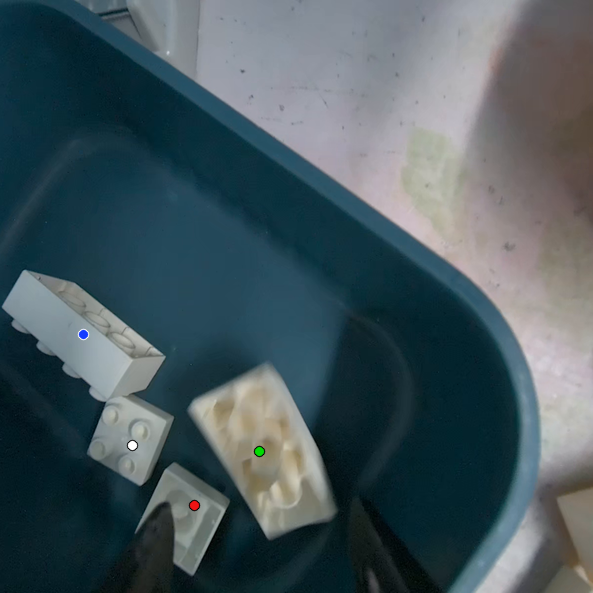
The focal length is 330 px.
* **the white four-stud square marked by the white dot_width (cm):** 3.3
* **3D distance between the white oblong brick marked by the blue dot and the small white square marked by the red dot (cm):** 8.4
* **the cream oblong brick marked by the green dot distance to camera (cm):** 12.8
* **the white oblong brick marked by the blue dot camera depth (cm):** 14.5
